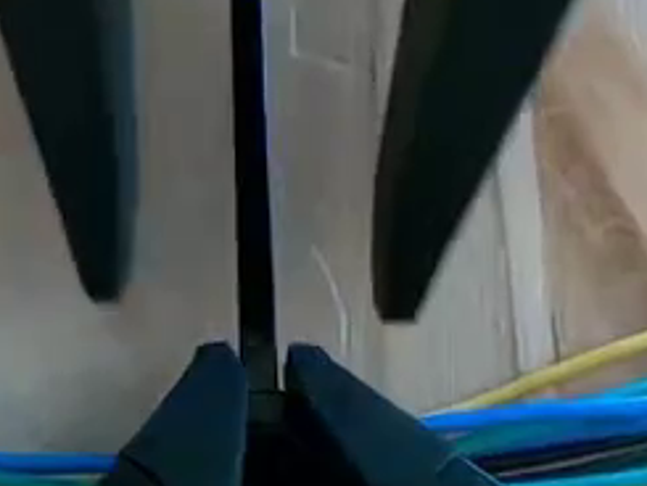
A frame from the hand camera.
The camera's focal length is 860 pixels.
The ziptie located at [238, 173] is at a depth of 11.0 centimeters.
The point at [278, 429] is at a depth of 9.6 centimeters.
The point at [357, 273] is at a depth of 10.9 centimeters.
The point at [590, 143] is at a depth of 12.5 centimeters.
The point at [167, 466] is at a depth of 7.2 centimeters.
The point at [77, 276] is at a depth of 9.5 centimeters.
